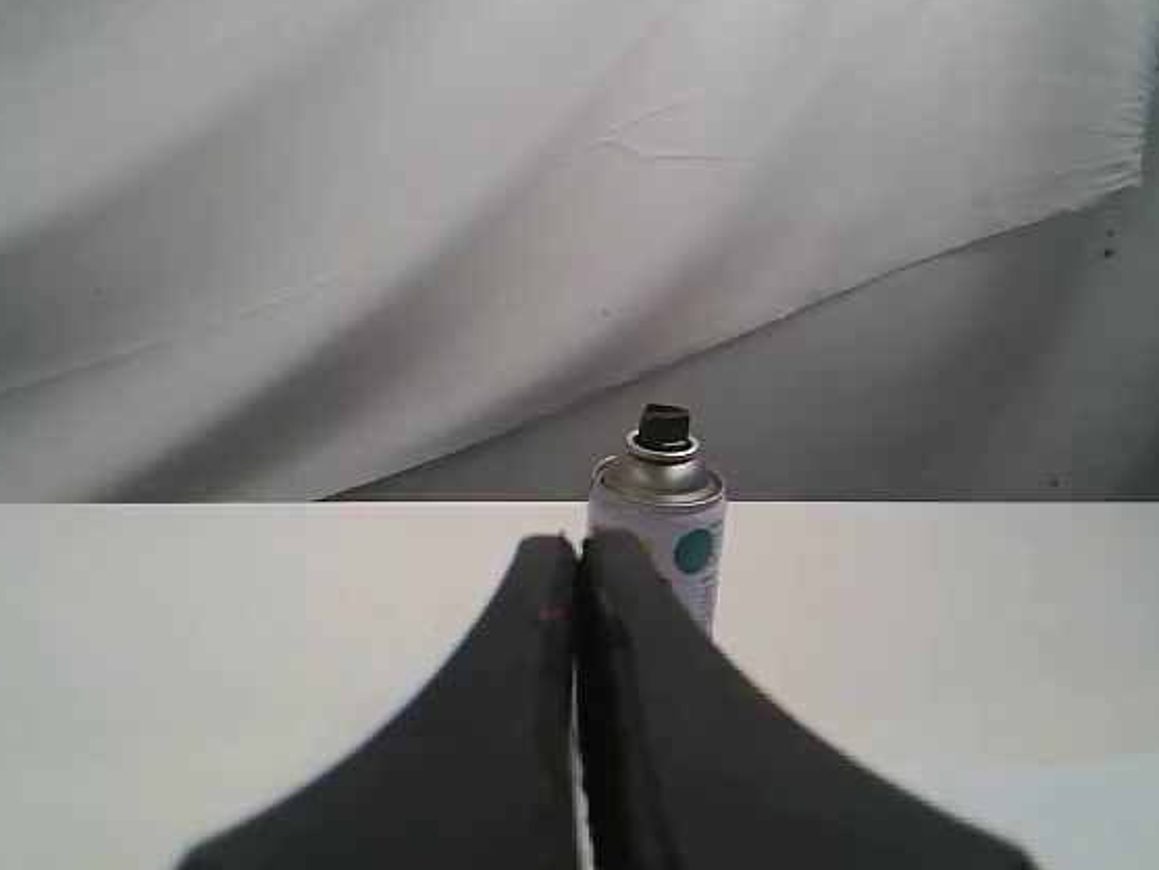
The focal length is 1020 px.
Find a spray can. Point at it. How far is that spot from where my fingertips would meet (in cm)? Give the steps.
Where the fingertips would meet: at (583, 647), depth ~ 12.0 cm
Spray can: at (666, 527), depth ~ 41.8 cm
Ahead = object depth - fingertip depth = 41.8 - 12.0 = 29.8 cm
Right of the fingertips ~ 3.8 cm
Down from the fingertips ~ 3.1 cm
Total distance = sqrt(ahead**2 + right**2 + down**2) = sqrt(29.8**2 + 3.8**2 + 3.1**2) = 30.2 cm
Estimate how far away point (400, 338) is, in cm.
90.1
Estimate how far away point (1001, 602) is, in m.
0.63
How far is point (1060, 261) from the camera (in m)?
1.05
